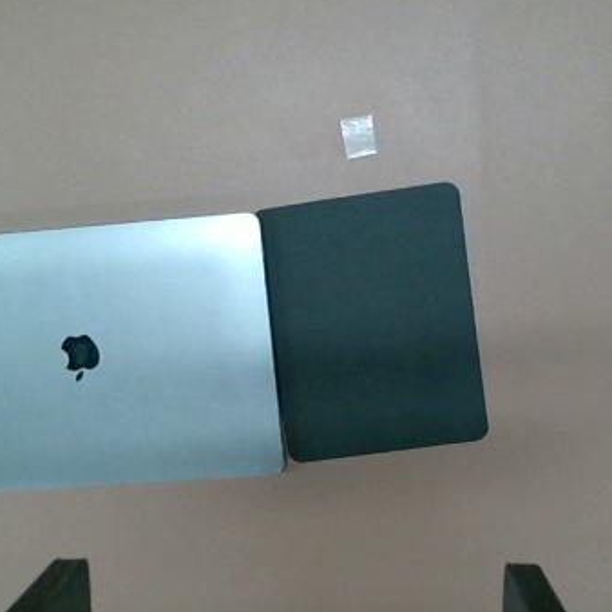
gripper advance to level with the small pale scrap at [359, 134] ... 0.387 m
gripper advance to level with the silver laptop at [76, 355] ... 0.388 m
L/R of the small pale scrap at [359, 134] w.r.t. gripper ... right
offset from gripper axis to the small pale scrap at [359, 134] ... right 0.023 m, then up 0.165 m
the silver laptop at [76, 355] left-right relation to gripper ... left
